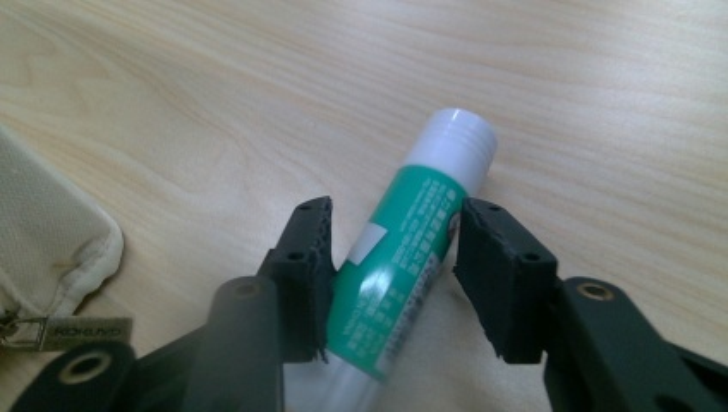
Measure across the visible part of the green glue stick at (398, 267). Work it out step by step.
Physical size ≈ 2.0 cm
Edge pixels: (355, 246), (432, 284)
Apparent size = √((432 - 355)² + (284 - 246)²) = 86 px
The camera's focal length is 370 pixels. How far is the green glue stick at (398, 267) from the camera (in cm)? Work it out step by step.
Distance from the camera = focal length × physical size / apparent size = 370 × 2.0 / 86 = 8.6 cm
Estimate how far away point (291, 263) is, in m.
0.069
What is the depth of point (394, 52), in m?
0.172
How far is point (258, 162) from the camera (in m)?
0.146
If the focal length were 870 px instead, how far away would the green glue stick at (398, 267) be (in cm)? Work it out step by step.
Distance from the camera = focal length × physical size / apparent size = 870 × 2.0 / 86 = 20.2 cm
